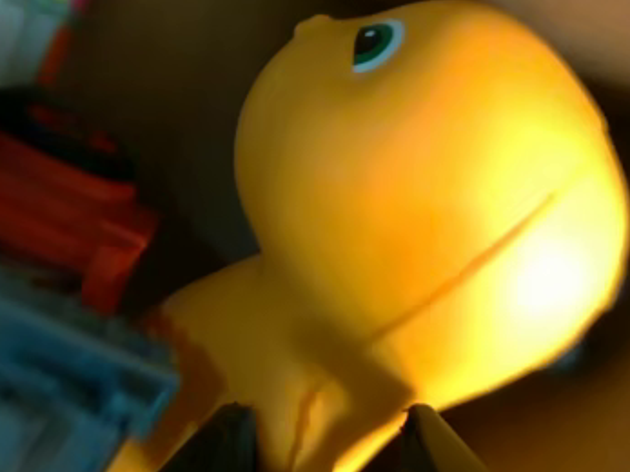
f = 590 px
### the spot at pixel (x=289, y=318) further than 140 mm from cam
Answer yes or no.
No.

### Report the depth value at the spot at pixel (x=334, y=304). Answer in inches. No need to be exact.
I'd say 3 in.

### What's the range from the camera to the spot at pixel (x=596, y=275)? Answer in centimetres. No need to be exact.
About 9 cm.

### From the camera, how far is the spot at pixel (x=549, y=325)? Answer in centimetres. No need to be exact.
It's 9 cm away.

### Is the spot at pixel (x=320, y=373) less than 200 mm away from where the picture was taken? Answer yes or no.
Yes.

